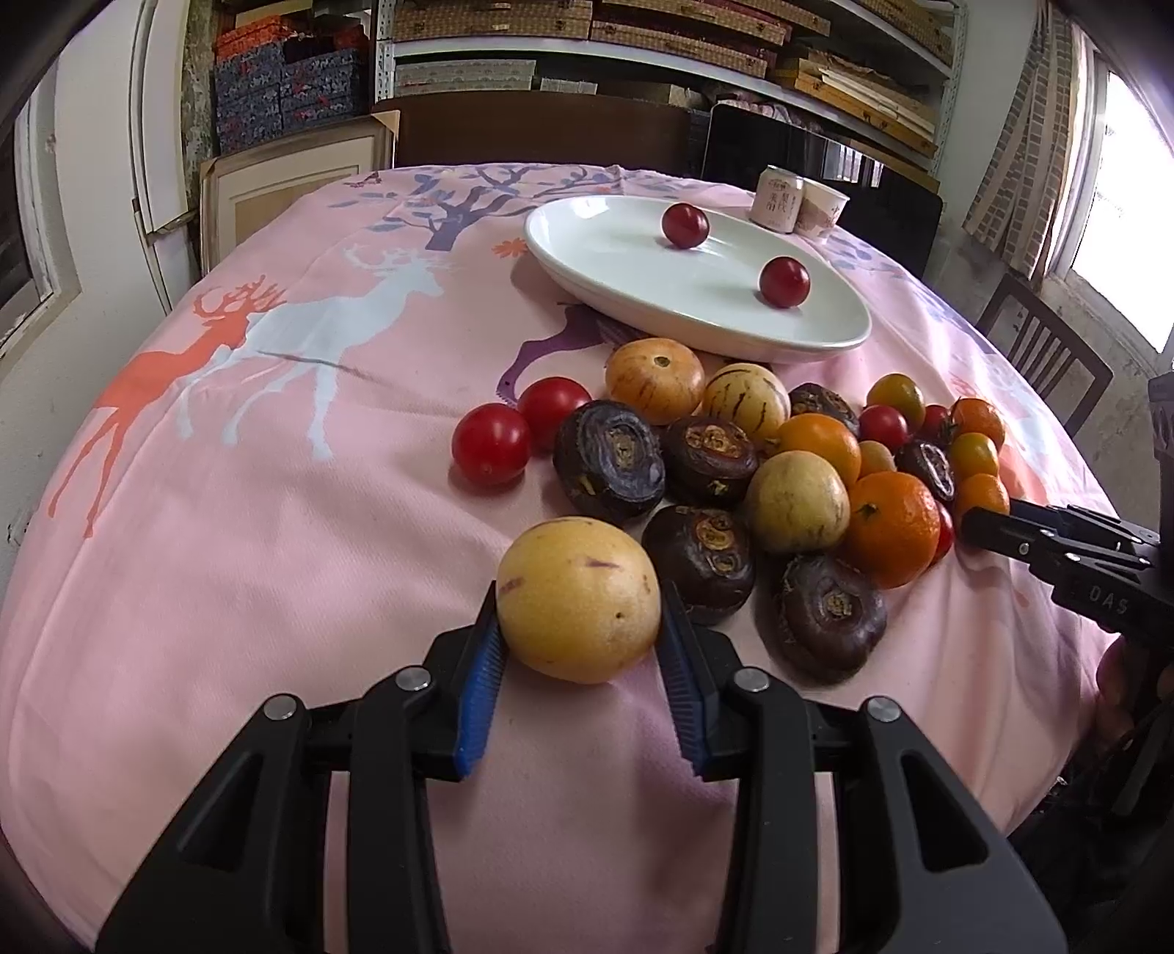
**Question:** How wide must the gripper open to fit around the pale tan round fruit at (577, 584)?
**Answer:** 1.4 inches

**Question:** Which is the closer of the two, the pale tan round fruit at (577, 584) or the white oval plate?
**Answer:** The pale tan round fruit

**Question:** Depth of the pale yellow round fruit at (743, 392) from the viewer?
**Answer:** 7.0 inches

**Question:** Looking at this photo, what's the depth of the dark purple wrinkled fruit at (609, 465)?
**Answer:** 5.7 inches

